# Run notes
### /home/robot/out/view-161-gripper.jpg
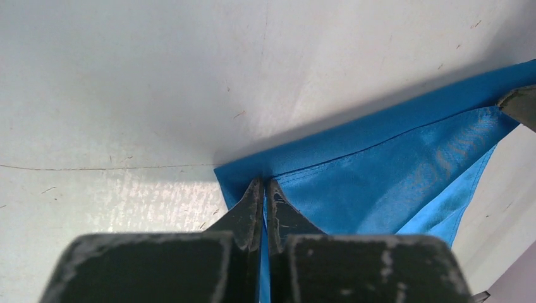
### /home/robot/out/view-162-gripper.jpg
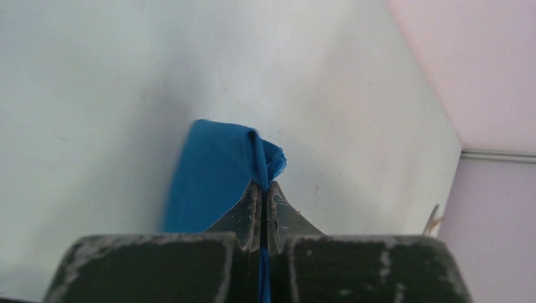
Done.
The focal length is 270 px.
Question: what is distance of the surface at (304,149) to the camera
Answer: around 47.2 cm

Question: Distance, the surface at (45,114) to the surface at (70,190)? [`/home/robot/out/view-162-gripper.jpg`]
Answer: around 7.9 cm

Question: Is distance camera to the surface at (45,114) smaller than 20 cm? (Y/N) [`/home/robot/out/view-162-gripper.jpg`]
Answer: N

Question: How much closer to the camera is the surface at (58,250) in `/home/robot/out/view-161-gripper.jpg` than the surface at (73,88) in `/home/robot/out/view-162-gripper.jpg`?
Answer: 14.8 cm

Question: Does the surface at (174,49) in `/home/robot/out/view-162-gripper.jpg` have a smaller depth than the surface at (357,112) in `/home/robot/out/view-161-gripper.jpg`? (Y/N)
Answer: N

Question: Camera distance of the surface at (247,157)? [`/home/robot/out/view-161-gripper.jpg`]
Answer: around 14.0 cm

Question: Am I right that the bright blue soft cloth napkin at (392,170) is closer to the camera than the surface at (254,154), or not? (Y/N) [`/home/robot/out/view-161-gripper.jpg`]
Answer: N

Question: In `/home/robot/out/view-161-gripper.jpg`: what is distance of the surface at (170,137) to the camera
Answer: around 11.7 cm

